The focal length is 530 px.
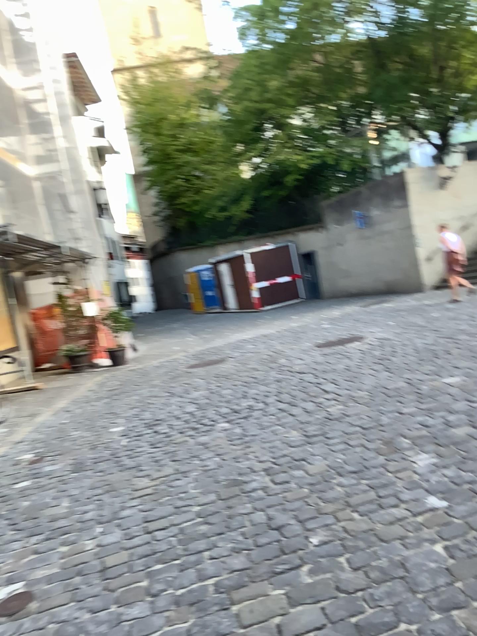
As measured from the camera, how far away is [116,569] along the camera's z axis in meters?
2.61

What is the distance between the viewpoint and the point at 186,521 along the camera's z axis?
294 cm

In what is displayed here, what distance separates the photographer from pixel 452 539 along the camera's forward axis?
7.25 ft

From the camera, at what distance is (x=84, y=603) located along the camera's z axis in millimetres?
2387

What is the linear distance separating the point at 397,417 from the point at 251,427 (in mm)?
1202

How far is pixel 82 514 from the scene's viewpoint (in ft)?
11.0

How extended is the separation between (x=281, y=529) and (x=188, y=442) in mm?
1825

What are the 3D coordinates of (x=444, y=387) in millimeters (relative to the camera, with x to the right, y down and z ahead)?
(1668, 615, 4242)

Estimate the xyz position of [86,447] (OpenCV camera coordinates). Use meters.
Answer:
(-1.38, 1.25, 4.83)

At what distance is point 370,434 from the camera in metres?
3.61

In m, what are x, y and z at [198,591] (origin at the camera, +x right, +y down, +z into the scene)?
(-0.17, 1.20, 2.26)

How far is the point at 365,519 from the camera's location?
99.3 inches

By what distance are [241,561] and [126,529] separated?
0.89 m

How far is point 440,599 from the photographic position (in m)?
1.88

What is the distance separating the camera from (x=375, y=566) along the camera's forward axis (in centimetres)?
215
